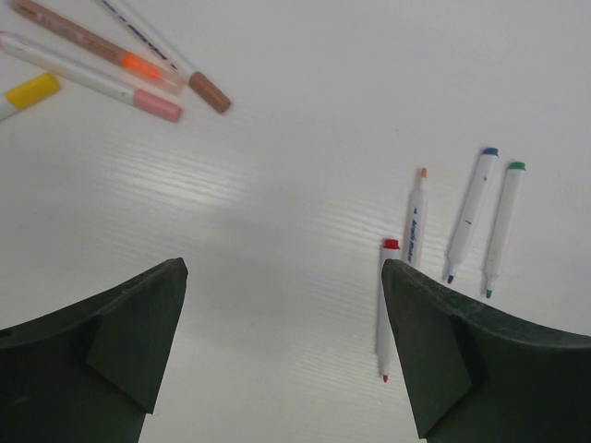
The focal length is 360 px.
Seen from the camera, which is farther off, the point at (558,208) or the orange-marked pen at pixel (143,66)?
point at (558,208)
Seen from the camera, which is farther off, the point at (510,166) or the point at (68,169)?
point at (510,166)
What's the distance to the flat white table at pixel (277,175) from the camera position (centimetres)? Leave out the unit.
26.5
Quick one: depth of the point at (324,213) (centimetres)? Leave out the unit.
27.2
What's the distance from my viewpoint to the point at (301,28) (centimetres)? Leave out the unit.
26.2
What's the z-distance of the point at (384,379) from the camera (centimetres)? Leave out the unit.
28.4
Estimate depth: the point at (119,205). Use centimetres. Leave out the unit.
25.1
